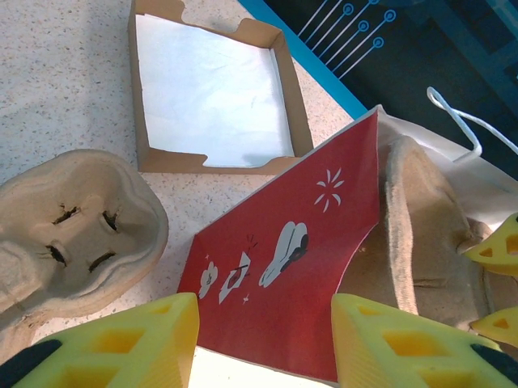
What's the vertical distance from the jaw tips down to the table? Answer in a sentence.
The fingertips are 24.6 cm off the table.
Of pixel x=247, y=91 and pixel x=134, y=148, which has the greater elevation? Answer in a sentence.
Of pixel x=247, y=91 and pixel x=134, y=148, pixel x=247, y=91 is higher.
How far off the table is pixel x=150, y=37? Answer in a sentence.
Measured up from the table, pixel x=150, y=37 is at 2.6 cm.
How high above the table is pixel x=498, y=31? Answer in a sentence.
Pixel x=498, y=31 is 21.9 cm above the table.
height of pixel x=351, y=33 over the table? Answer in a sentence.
Relative to the table, the height of pixel x=351, y=33 is 7.1 cm.
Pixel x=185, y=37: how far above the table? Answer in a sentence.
Pixel x=185, y=37 is 2.7 cm above the table.
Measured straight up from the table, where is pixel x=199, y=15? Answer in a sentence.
Measured up from the table, pixel x=199, y=15 is at 0.0 cm.
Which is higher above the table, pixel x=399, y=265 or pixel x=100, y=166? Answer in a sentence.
The one that's higher is pixel x=399, y=265.
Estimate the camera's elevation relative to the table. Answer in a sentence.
The lens's height over the table is 33.2 cm.
